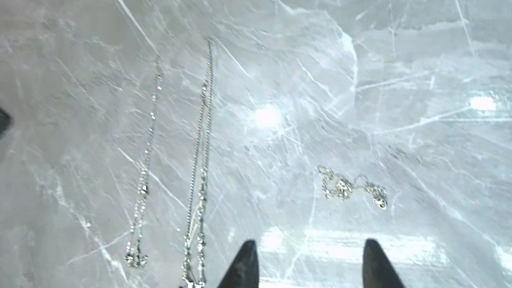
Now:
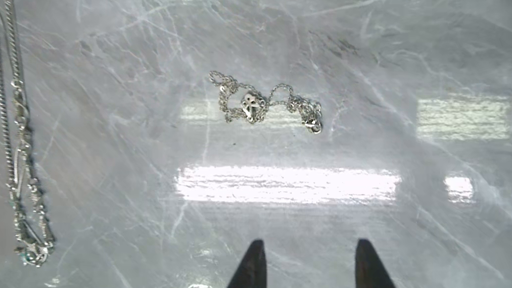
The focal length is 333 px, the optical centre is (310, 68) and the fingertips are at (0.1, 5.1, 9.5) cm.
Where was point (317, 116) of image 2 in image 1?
[383, 197]
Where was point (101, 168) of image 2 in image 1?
[244, 228]
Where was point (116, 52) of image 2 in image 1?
[264, 152]
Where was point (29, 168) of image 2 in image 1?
[200, 225]
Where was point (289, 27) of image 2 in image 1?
[366, 140]
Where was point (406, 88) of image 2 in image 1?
[440, 180]
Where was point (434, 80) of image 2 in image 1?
[456, 175]
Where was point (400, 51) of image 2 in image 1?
[434, 156]
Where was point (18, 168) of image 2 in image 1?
[192, 225]
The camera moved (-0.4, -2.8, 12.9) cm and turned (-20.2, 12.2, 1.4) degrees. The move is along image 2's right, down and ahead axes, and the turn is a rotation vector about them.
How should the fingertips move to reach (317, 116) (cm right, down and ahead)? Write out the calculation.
Match in image 1: (383, 197)
Lens distortion: small, but non-square pixels can throw off triangulation
Depth ≈ 17.7 cm
Right of the camera ≈ 0.4 cm
Down from the camera ≈ 2.4 cm
Offset = (right, down, depth) - fingertips = (0.4, 2.4, 17.7) - (0.1, 5.1, 9.5) = (0.3, -2.7, 8.2) cm
Would the fingertips close on that exact spot? no
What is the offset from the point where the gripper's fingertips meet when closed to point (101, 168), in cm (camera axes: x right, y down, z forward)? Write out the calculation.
Match in image 1: (244, 228)
Lens distortion: small
With the camera's turn undone = (244, 228) rotated by (20.2, -12.2, -1.4) degrees = (179, 107)
Parallax in x = 179 - 101 = 78 px
Pixels from centre = 179 - 310 = -131 px
Depth = (focal length × move right - pixels from centre × move ahead) / parallax = (333 × (-0.4) - (-131) × 12.9) / 78 = (-133.2 - (-1689.9)) / 78 = 1556.7 / 78 = 20.0 cm
Right of the camera ≈ -12.6 cm
Down from the camera ≈ 5.6 cm
Offset = (right, down, depth) - fingertips = (-12.6, 5.6, 20.0) - (0.1, 5.1, 9.5) = (-12.7, 0.5, 10.5) cm
Would the fingertips close on that exact spot? no
